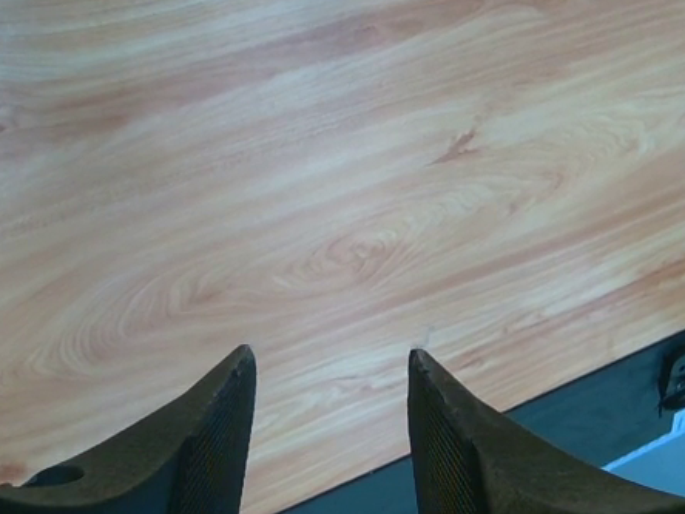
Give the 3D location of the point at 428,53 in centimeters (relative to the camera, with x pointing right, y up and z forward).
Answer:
(3.6, 8.5, 25.6)

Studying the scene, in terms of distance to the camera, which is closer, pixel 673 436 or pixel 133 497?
pixel 133 497

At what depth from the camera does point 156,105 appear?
224mm

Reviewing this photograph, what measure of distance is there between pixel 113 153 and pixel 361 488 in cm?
26.7

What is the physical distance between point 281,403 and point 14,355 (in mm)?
134

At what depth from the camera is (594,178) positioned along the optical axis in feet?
1.082

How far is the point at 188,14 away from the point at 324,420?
8.87 inches

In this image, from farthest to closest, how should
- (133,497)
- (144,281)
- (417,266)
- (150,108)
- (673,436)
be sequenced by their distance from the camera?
1. (673,436)
2. (417,266)
3. (144,281)
4. (150,108)
5. (133,497)

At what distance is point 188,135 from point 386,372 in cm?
17.9

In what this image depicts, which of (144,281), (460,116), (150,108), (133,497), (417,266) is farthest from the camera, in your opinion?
(417,266)

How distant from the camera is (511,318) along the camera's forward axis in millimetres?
361

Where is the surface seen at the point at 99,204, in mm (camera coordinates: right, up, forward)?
(-95, 20, 234)

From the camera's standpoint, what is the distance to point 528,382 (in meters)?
0.399

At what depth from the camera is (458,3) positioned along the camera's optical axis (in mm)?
251

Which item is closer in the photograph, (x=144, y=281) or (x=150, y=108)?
(x=150, y=108)

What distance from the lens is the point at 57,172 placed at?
222 millimetres

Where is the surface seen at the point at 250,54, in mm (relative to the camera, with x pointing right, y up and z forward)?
(-35, 76, 228)

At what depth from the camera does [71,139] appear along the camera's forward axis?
0.219 m

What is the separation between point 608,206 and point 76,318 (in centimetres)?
28.6

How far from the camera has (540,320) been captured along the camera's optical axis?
0.372m

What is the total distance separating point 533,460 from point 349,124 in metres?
0.197

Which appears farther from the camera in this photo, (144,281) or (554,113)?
(554,113)

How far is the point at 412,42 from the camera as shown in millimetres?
251
